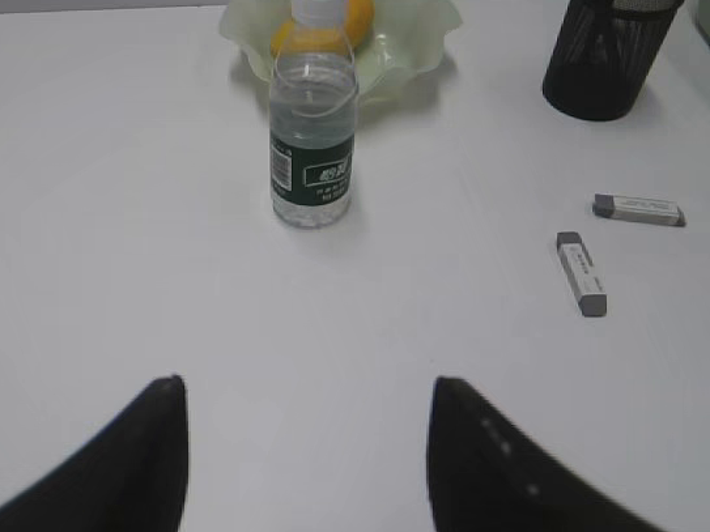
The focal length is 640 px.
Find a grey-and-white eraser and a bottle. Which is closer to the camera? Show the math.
Grey-and-white eraser: pixel (574, 258), depth ≈ 44.4 cm
Bottle: pixel (313, 97), depth ≈ 39.8 cm
Comparison: 39.8 < 44.4
Closer to the camera: bottle
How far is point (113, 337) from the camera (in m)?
0.413
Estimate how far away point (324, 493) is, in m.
0.347
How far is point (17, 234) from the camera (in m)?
0.472
